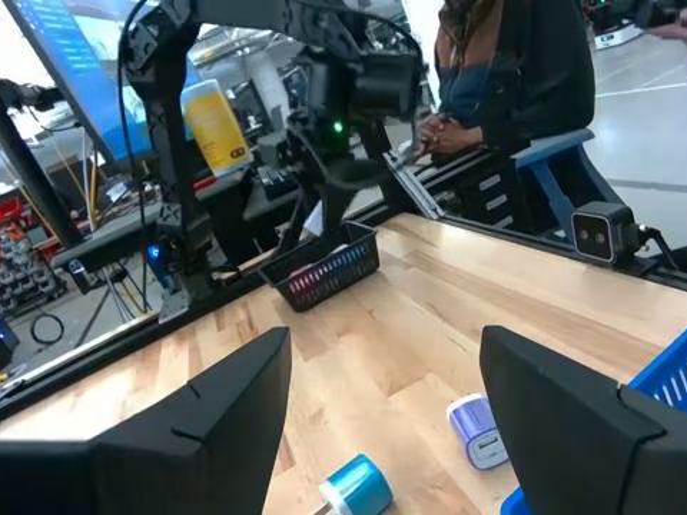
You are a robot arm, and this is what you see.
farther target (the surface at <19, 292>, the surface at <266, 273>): the surface at <19, 292>
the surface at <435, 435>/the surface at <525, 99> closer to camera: the surface at <435, 435>
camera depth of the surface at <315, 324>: 553 millimetres
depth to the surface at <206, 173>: 1167 millimetres
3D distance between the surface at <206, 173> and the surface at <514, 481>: 1061 millimetres
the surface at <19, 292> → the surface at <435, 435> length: 4683 millimetres
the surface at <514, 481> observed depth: 264 millimetres
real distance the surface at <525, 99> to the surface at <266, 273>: 573 millimetres
